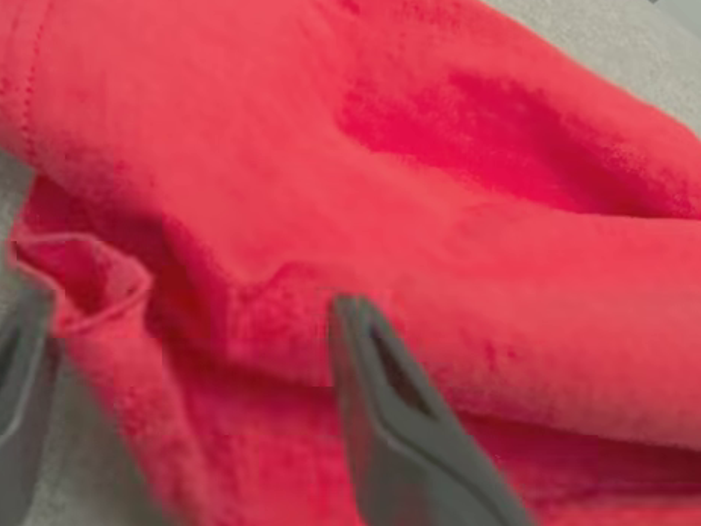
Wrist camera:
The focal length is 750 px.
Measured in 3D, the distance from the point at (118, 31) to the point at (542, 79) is 113 millimeters.
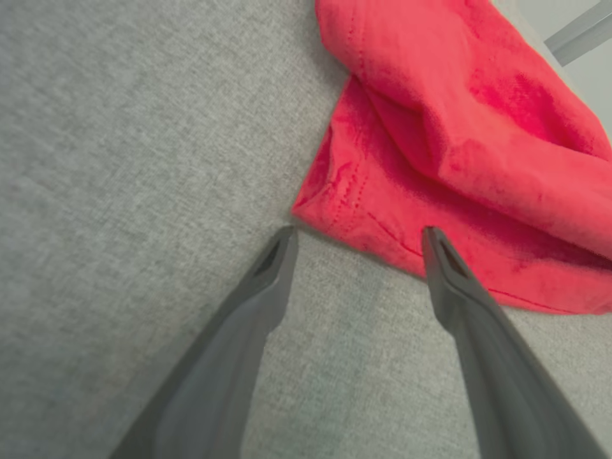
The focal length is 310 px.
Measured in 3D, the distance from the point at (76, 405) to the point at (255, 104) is 95 millimeters.
